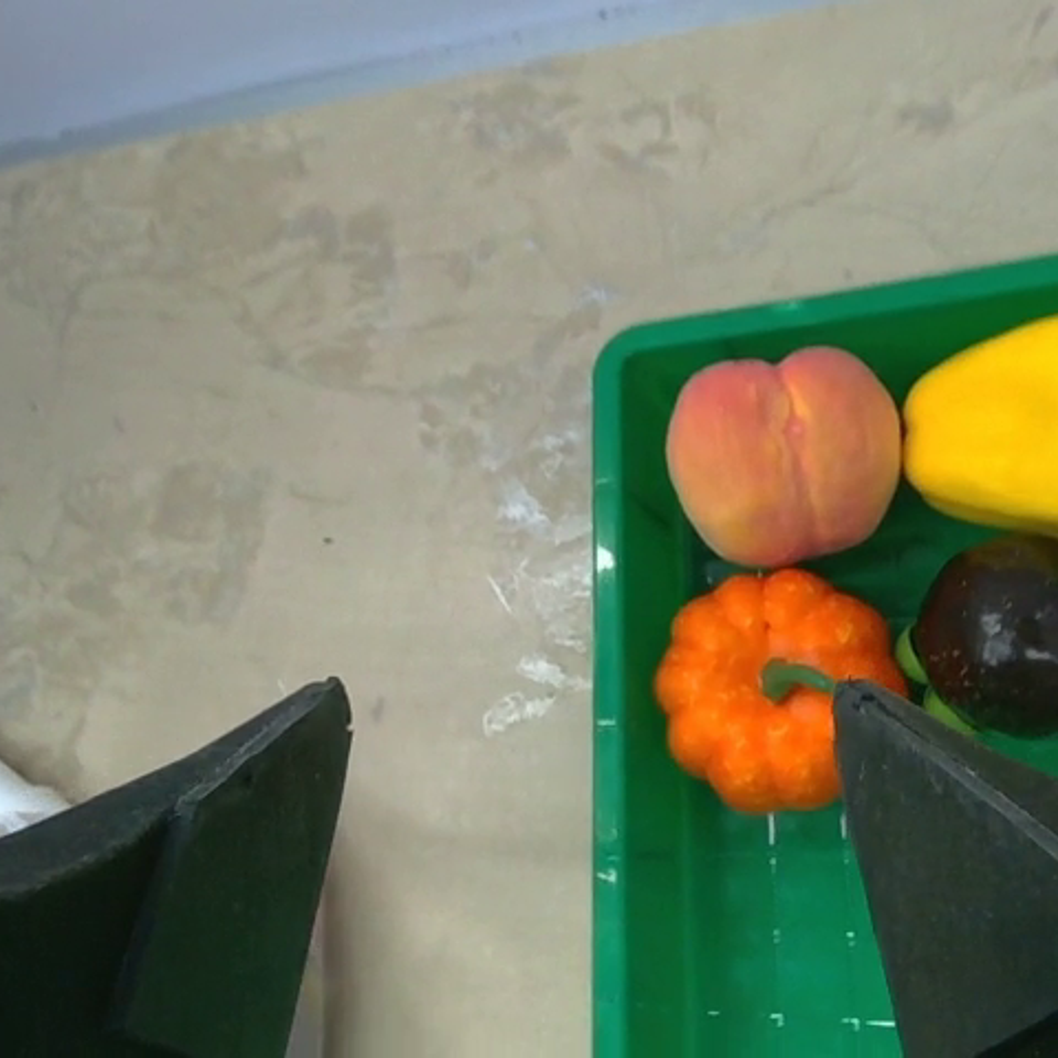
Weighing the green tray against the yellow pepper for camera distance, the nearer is the yellow pepper.
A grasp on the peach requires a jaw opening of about 0.076 meters.
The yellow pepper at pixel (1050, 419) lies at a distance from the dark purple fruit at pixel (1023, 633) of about 0.066 meters.
